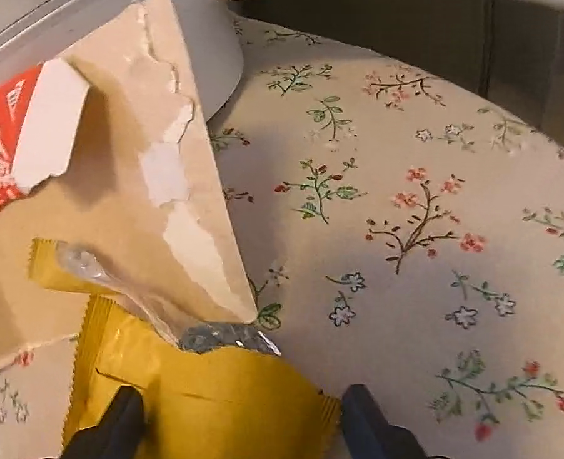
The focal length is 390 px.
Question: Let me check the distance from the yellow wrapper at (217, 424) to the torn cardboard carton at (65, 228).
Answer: 106 mm

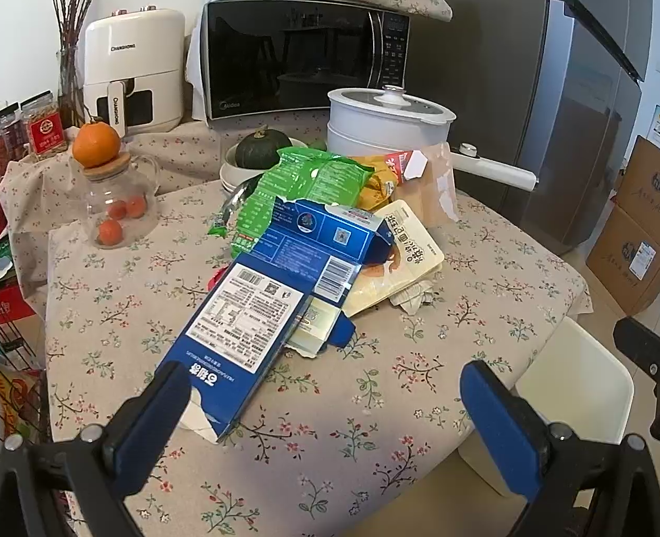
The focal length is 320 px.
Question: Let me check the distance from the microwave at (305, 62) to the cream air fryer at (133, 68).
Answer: 355 mm

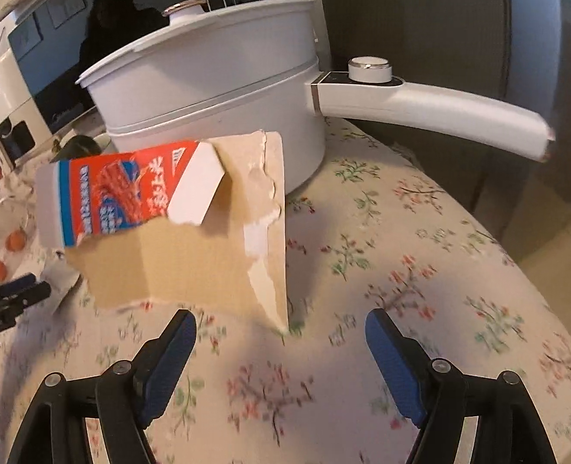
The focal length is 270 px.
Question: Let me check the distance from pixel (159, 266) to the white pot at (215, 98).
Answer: 133 mm

